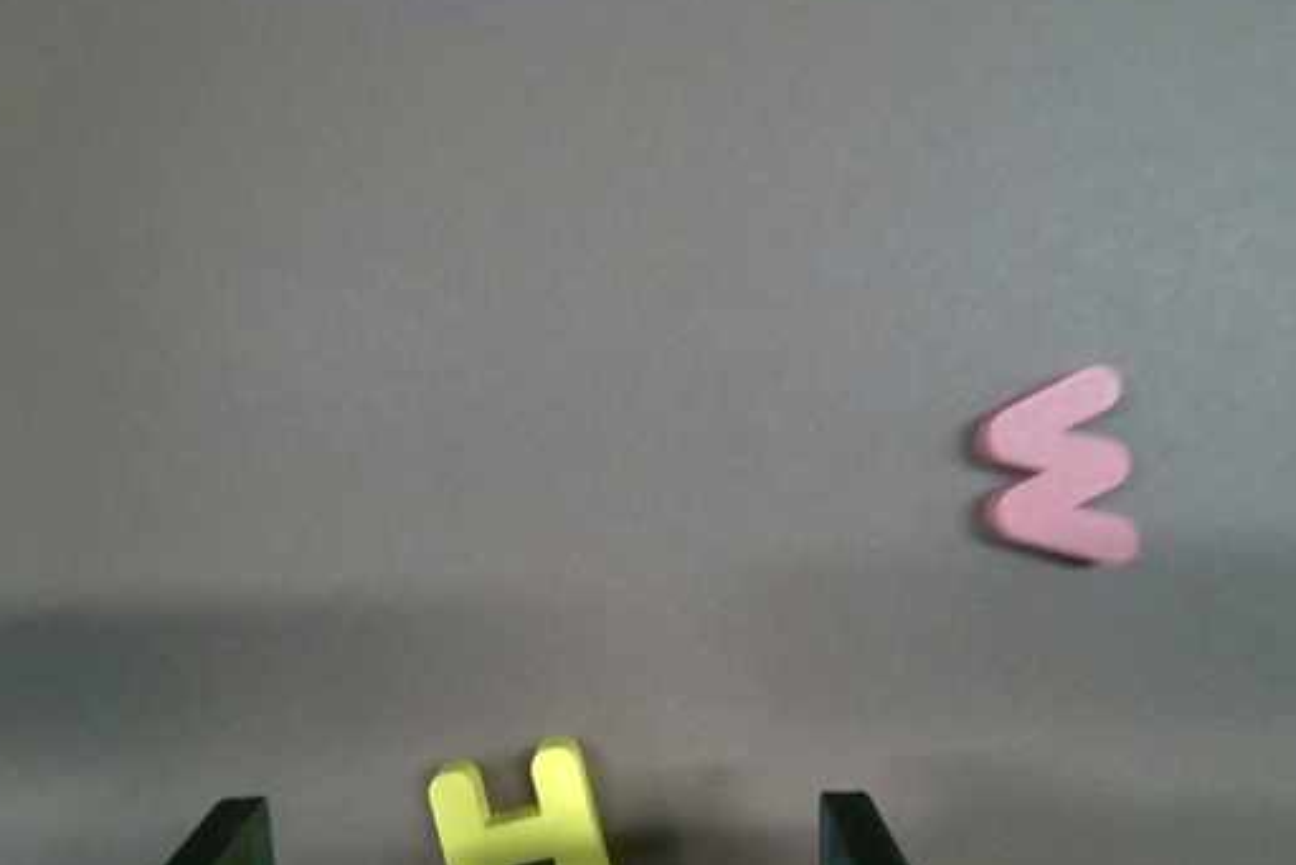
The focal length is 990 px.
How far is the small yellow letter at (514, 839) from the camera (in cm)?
19.2
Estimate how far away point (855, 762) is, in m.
0.188
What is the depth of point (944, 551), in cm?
18.7
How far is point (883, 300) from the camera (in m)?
0.189
